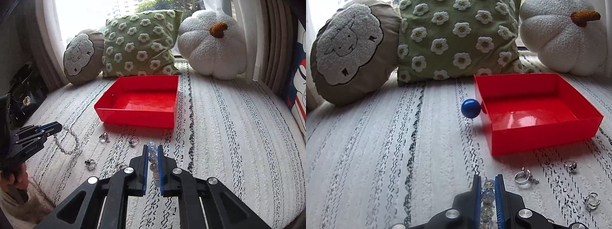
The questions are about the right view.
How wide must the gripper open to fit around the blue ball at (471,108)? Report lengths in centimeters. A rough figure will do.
About 3 cm.

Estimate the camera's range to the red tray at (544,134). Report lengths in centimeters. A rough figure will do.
About 24 cm.

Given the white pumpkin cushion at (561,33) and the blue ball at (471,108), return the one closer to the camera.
Going with the blue ball.

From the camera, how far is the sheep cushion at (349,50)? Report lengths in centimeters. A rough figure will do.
Roughly 33 cm from the viewpoint.

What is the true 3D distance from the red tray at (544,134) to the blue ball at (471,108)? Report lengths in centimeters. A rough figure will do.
Estimated: 12 cm.

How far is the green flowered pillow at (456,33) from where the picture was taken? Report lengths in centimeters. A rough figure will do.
Depth: 39 cm.

